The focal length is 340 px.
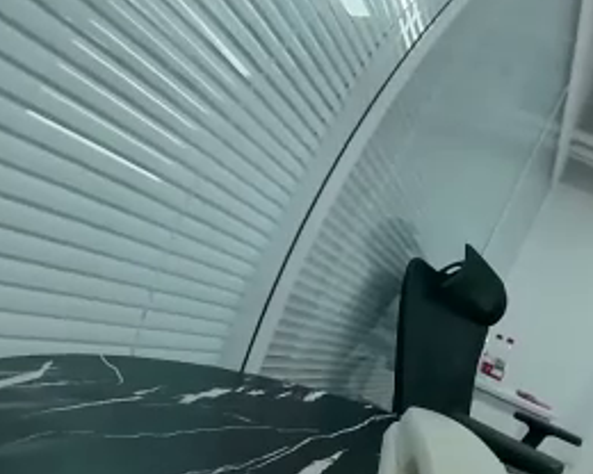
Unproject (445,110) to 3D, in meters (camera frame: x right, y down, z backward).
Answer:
(0.313, -0.311, -0.785)

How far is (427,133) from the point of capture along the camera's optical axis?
2.512ft

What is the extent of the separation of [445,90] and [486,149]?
0.41 meters

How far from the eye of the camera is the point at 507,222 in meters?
1.58

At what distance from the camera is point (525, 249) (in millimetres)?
2263

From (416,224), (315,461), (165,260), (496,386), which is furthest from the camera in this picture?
(496,386)

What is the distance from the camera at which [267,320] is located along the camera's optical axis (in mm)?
536

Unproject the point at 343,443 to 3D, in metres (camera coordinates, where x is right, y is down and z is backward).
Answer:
(0.034, 0.213, -0.328)

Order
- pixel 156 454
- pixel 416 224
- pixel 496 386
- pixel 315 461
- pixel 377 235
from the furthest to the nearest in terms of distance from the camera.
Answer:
pixel 496 386 > pixel 416 224 > pixel 377 235 > pixel 315 461 > pixel 156 454

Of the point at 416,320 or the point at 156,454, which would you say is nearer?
the point at 156,454

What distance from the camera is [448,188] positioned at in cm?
94.3

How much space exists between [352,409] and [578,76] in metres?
2.05

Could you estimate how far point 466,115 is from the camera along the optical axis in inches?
33.89

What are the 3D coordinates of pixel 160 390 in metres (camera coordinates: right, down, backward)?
(-0.133, 0.128, -0.321)

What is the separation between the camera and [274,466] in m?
0.24

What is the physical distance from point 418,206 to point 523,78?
665 mm

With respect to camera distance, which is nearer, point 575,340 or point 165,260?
point 165,260

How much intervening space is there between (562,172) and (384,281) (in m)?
2.47

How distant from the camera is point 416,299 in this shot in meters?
0.77

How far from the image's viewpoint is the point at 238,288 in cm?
53.6

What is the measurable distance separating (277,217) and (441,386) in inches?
24.81

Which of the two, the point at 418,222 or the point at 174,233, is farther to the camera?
the point at 418,222

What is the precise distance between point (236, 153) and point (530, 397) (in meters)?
1.44
